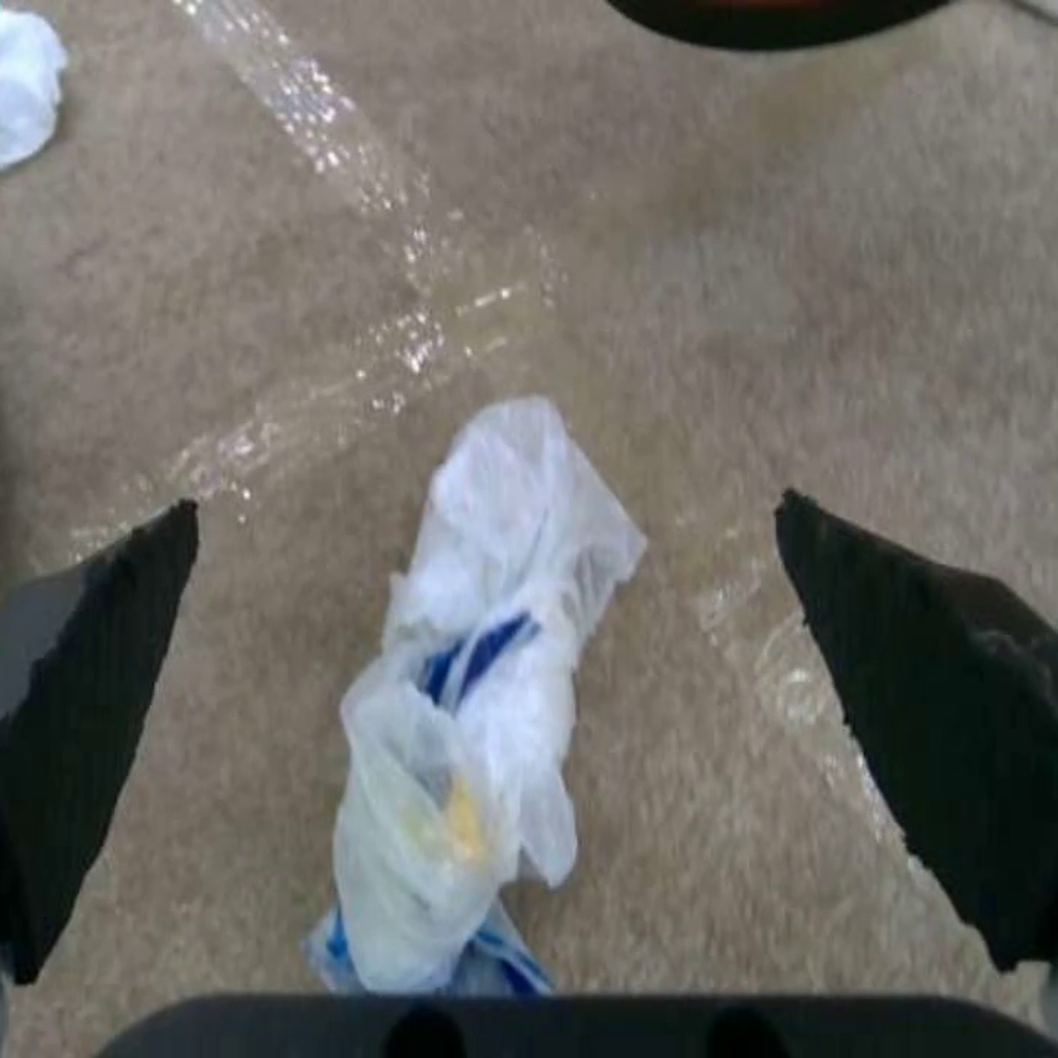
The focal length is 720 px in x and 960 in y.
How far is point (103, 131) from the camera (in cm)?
43.3
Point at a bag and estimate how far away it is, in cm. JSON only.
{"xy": [476, 735], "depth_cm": 17.7}
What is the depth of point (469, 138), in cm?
39.1
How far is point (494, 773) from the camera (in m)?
0.172
